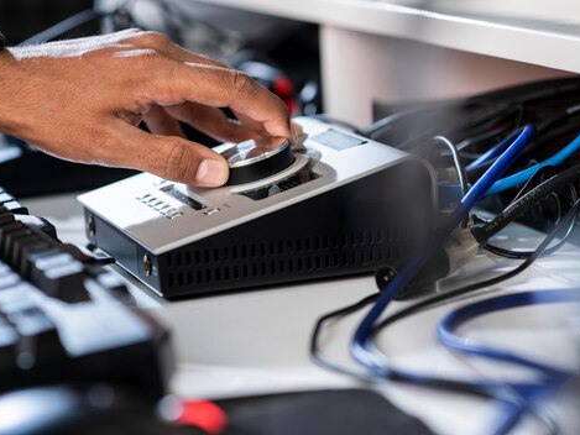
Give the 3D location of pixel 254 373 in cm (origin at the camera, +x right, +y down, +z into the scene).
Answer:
(-2, 9, 59)

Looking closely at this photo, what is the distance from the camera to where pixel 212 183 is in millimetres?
773

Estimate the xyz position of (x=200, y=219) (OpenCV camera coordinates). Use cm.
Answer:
(-6, 0, 73)

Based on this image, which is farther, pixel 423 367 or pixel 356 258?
pixel 356 258

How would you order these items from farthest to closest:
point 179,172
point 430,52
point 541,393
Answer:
point 430,52 → point 179,172 → point 541,393

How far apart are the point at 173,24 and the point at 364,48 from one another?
648mm

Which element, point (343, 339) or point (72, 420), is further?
point (343, 339)

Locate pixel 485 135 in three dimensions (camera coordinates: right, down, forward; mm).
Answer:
(174, -73, 934)

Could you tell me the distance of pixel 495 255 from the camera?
0.79m

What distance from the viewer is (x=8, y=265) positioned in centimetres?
65

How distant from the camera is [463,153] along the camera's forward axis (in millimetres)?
923

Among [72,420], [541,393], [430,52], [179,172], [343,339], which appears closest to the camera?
[72,420]

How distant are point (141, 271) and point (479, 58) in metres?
0.54

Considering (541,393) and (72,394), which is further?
(541,393)

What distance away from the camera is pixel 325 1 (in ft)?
3.70

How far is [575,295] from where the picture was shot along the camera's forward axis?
0.67 m

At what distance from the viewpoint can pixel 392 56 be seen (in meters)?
1.16

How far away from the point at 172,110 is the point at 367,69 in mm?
299

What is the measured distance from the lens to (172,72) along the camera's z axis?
804 mm

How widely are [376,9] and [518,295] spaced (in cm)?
43

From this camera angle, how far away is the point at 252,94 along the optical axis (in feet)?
2.69

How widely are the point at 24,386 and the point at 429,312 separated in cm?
28

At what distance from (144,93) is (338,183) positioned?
18 centimetres
